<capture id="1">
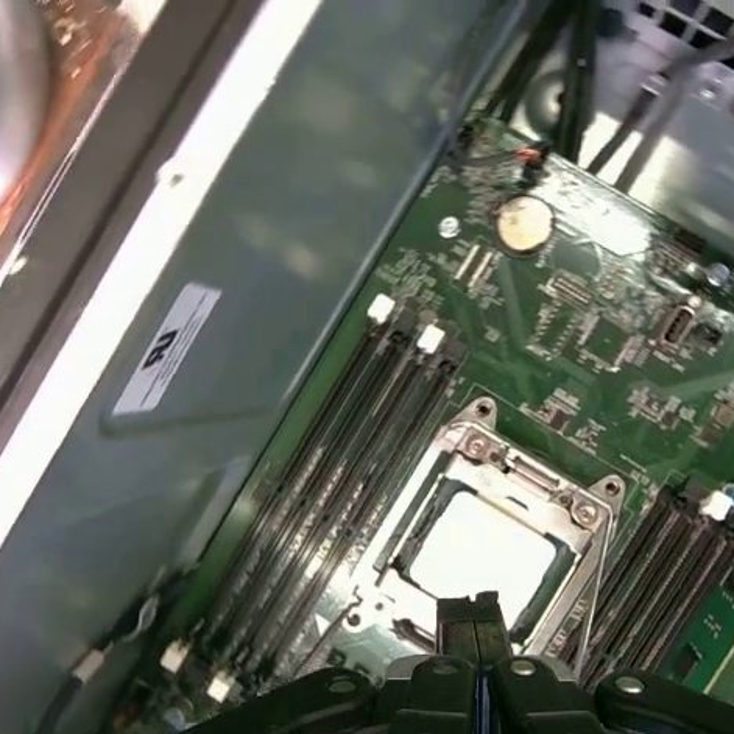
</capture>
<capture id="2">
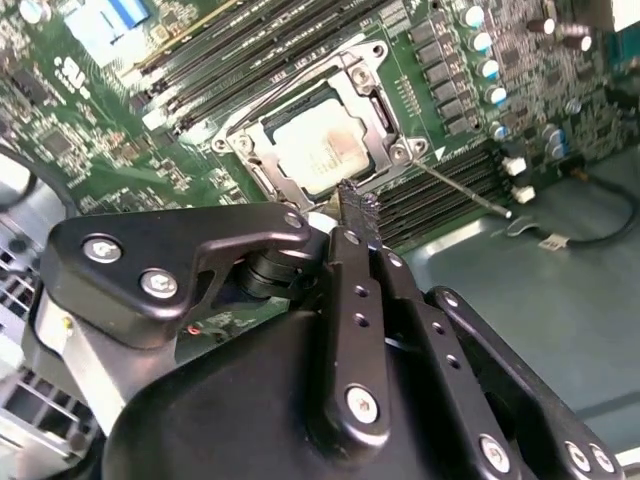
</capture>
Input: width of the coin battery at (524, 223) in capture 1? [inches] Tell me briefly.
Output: In reality, the coin battery at (524, 223) in capture 1 is 0.8 inches wide.
